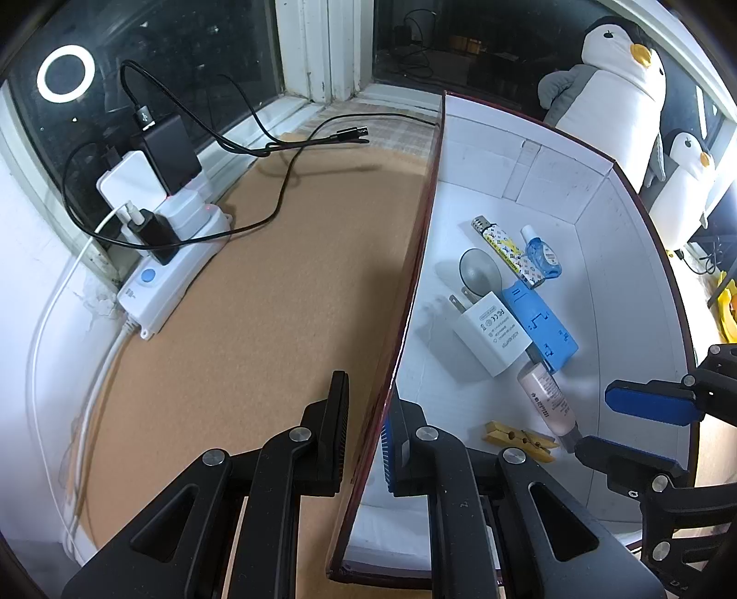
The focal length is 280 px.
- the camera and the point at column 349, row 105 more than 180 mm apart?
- yes
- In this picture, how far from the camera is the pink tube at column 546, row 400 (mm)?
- ~153 mm
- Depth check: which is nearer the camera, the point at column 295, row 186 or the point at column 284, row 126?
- the point at column 295, row 186
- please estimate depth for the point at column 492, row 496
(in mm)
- ~62 mm
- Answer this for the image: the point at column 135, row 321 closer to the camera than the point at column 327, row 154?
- yes
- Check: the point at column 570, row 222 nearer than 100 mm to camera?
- no
